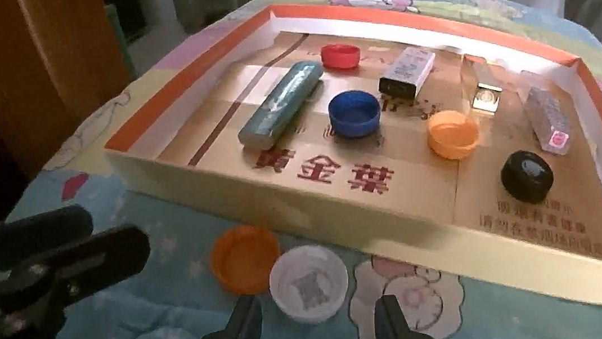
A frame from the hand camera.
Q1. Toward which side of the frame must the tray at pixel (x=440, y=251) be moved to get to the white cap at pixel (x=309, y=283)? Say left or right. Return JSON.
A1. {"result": "left"}

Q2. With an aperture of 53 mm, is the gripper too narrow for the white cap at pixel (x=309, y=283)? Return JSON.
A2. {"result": false}

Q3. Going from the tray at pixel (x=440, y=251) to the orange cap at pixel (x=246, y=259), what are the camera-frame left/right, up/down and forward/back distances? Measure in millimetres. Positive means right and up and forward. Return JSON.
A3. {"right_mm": -79, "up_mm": -5, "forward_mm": 12}

